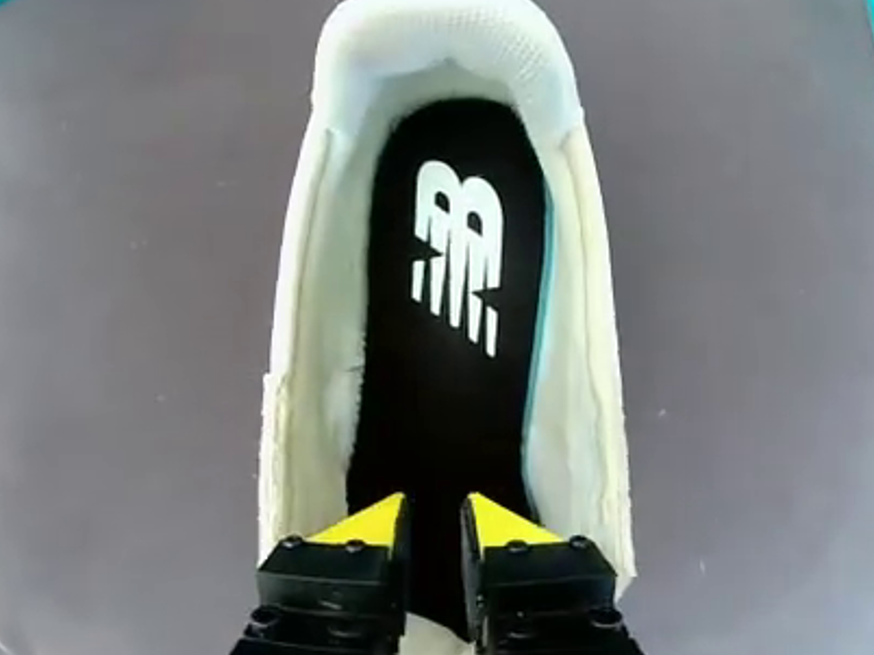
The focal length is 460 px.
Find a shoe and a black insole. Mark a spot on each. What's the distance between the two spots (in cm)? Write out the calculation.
Shoe: at (442, 371), depth ~ 14.0 cm
Black insole: at (457, 223), depth ~ 13.8 cm
Difference across the image ~ 4.6 cm
Depth difference = 14.0 - 13.8 = 0.2 cm
Straight-line distance = sqrt(difference across the image**2 + depth difference**2) = sqrt(4.6**2 + 0.2**2) = 4.6 cm
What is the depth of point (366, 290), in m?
0.142
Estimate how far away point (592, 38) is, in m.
0.166
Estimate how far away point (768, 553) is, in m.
0.203
